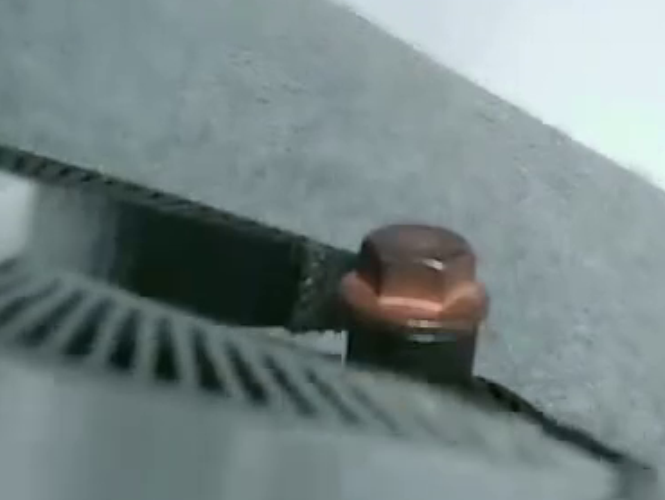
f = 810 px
| camera depth of the spot at 561,166 | 18.1 inches |
| extra depth of the spot at 516,157 over the spot at 243,200 | 3.6 inches |
| the spot at 403,101 distance from lens | 19.2 inches |
| point-to-point distance the spot at 164,258–the spot at 221,191 | 9.8 inches |
| farther from viewpoint the spot at 347,90 vs the spot at 164,258 | The spot at 347,90 |
| sensor-to-spot at 221,191 distance | 14.6 inches |
